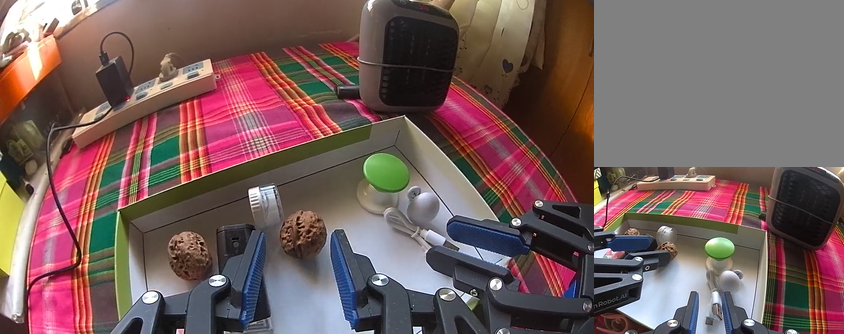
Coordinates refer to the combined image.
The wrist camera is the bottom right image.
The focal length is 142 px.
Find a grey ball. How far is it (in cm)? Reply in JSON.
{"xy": [730, 283], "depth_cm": 13.7}
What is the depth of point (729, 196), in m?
0.323
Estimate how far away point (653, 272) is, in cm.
17.1
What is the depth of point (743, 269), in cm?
17.1
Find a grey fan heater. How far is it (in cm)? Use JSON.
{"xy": [805, 202], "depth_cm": 15.0}
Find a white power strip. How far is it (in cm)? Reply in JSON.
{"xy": [677, 183], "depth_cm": 35.2}
